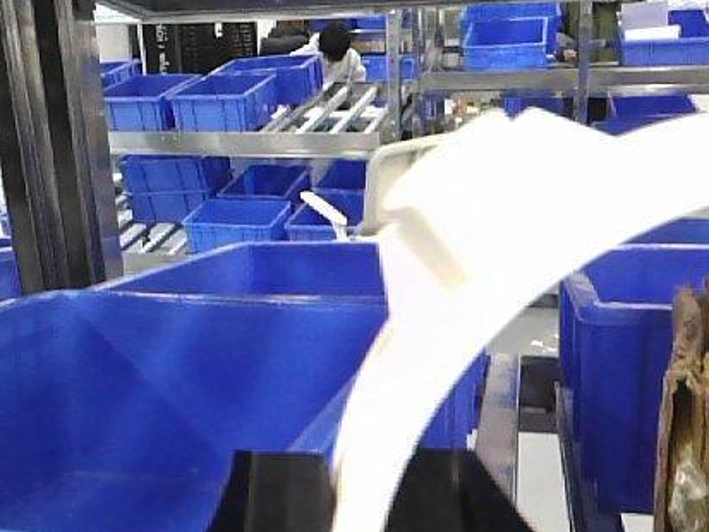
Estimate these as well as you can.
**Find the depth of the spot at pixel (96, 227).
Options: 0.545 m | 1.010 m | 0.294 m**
1.010 m

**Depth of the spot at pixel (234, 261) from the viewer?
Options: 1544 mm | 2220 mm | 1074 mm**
1074 mm

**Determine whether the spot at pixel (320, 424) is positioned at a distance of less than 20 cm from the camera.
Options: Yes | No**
No

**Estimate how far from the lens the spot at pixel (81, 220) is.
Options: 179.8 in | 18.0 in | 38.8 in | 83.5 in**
38.8 in

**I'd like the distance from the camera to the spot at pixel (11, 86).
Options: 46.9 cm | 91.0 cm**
91.0 cm

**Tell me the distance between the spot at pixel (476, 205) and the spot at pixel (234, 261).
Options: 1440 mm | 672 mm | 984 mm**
984 mm

